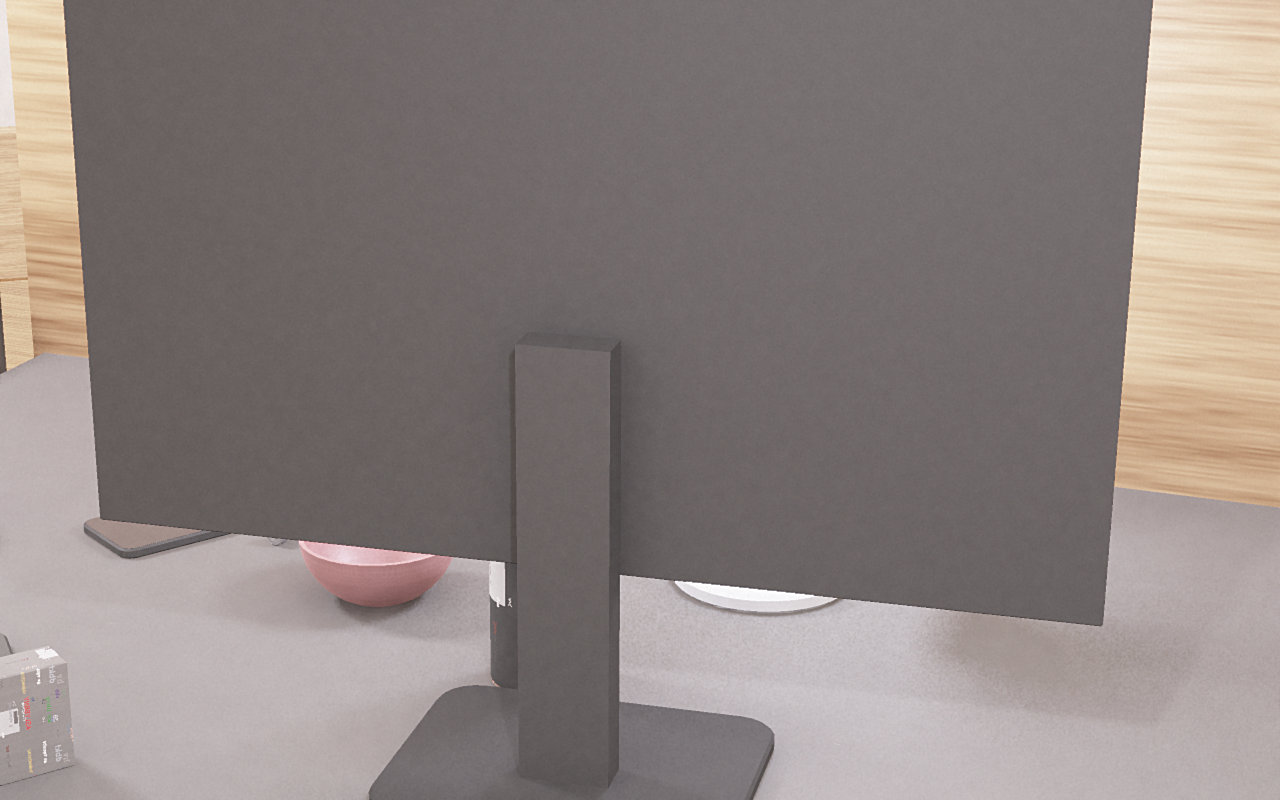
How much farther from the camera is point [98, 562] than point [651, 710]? approximately 25 cm
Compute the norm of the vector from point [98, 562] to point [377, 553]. approximately 21 cm
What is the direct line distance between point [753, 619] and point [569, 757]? approximately 29 cm
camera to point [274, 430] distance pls approximately 136 cm
